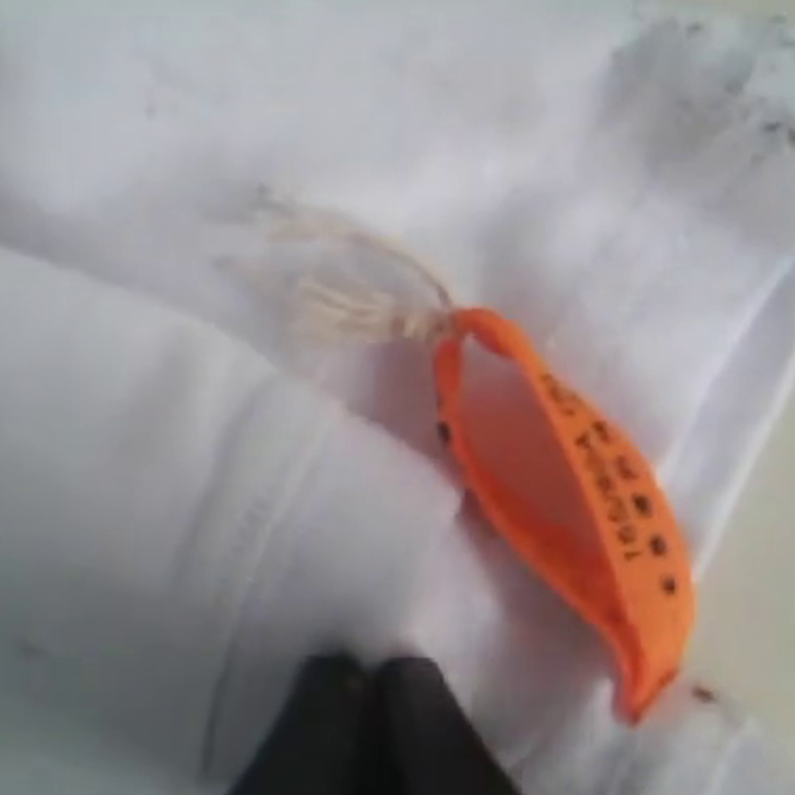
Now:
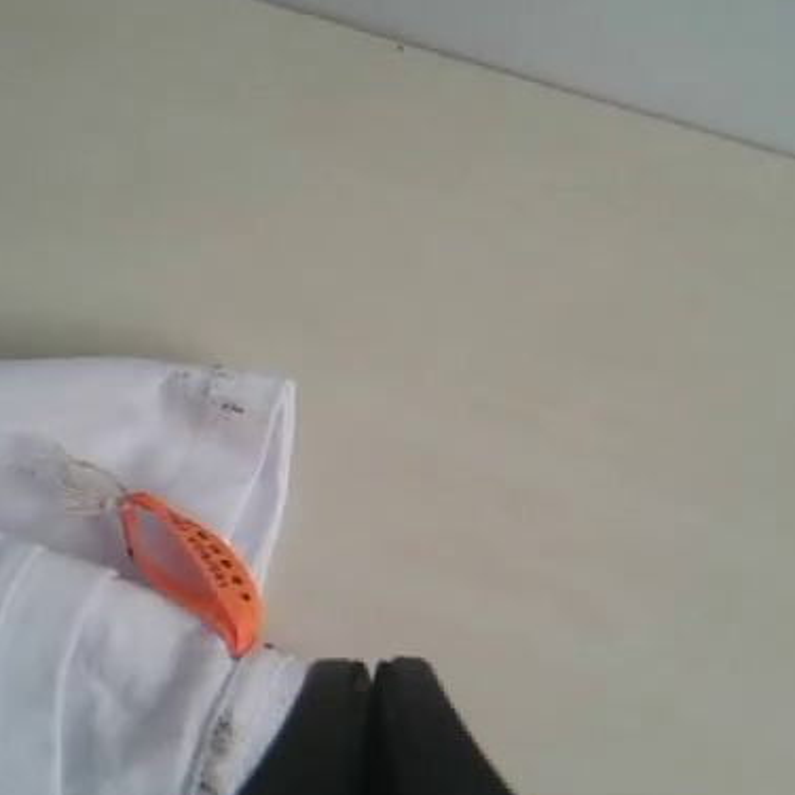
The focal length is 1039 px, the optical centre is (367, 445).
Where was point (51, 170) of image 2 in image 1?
out of view
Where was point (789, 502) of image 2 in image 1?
out of view
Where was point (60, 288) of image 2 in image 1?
out of view
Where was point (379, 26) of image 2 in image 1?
out of view
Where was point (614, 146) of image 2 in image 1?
out of view
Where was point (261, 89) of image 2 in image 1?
out of view
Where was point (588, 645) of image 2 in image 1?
out of view
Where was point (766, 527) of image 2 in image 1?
out of view
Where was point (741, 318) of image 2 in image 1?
out of view
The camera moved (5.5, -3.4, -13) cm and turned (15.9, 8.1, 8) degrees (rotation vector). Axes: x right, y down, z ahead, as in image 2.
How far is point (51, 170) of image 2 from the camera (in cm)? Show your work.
Match in image 1: out of view, so can't triangulate
Estimated depth ≈ 33.2 cm
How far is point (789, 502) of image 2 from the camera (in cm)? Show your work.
Match in image 1: out of view, so can't triangulate
Estimated depth ≈ 29.1 cm
